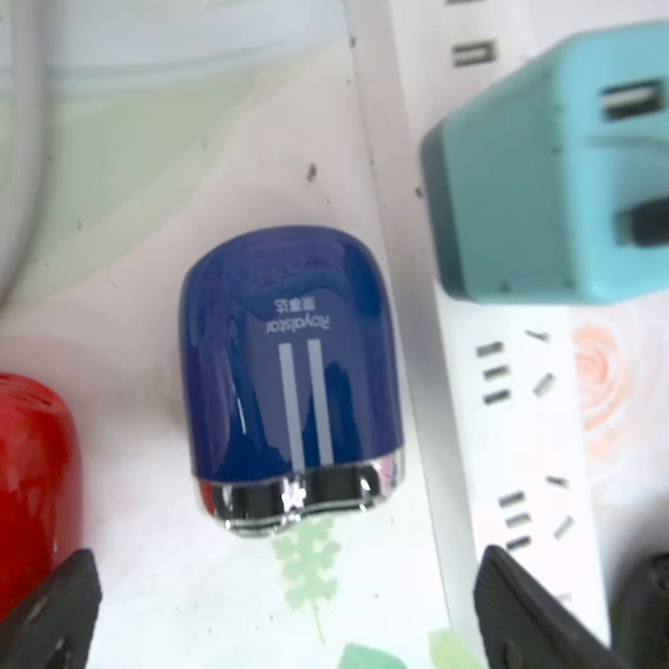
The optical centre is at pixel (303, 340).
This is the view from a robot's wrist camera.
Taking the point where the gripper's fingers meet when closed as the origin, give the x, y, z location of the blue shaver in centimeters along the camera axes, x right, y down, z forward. (-0.1, -5.0, 0.6)
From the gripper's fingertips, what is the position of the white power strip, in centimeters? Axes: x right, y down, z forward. (3.7, -12.6, 1.5)
